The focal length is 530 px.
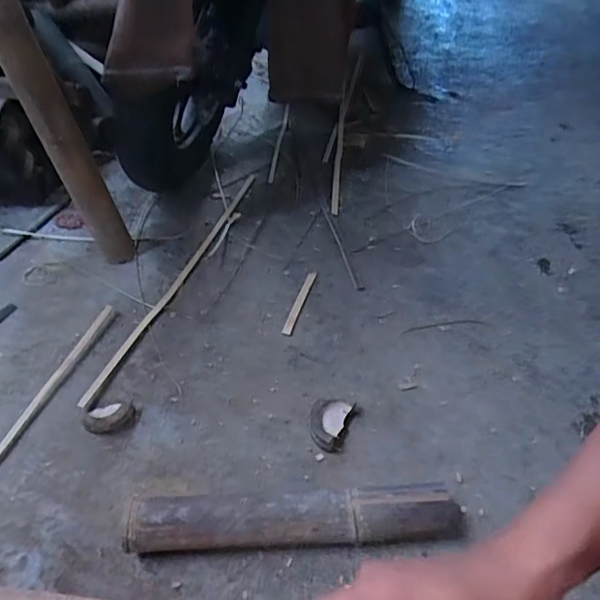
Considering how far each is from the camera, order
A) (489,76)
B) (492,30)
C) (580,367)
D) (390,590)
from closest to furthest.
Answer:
(390,590), (580,367), (489,76), (492,30)

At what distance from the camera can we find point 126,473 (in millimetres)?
711

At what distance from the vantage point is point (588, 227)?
3.414 ft

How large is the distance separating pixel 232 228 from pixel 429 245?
0.378 metres

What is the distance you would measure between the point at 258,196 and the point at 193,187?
13.5cm

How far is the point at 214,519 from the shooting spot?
2.000ft

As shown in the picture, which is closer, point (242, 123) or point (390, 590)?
point (390, 590)

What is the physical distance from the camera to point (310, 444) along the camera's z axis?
0.727m

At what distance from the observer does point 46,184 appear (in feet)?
3.463

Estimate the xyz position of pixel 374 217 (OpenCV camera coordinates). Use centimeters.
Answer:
(14.7, -16.2, 105.4)

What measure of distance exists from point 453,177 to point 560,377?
547 millimetres

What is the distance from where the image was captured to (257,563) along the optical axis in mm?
627

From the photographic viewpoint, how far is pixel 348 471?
27.57 inches

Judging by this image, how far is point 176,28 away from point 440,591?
73.3cm

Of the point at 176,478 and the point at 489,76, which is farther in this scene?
the point at 489,76

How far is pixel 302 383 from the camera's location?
2.601 ft

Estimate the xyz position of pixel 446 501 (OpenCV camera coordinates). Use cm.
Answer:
(17.0, 23.4, 61.9)

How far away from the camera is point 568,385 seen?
78.9 centimetres

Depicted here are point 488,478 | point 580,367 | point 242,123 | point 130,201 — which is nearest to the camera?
point 488,478

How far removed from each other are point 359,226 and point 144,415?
539mm

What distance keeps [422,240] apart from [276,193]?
0.335 m

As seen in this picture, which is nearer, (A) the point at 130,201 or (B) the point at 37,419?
(B) the point at 37,419

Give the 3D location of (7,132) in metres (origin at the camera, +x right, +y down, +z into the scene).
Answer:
(-0.528, -0.302, 0.963)
